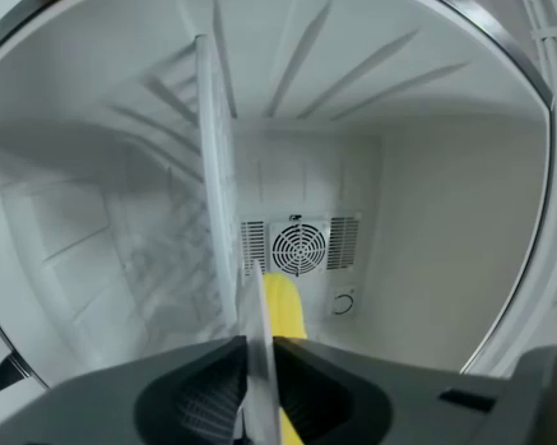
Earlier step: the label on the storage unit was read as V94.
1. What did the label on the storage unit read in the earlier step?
The label read V94.
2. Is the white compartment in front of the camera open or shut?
It is open.
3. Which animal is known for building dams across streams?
The beaver.
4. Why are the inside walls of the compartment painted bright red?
The inside walls aren't red; they are white.
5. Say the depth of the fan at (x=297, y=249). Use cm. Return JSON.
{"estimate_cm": 27.7}
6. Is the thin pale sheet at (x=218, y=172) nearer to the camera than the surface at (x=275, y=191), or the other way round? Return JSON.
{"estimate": "thin pale sheet at (x=218, y=172)"}
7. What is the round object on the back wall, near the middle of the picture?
It is a round fan grille with dark slots.
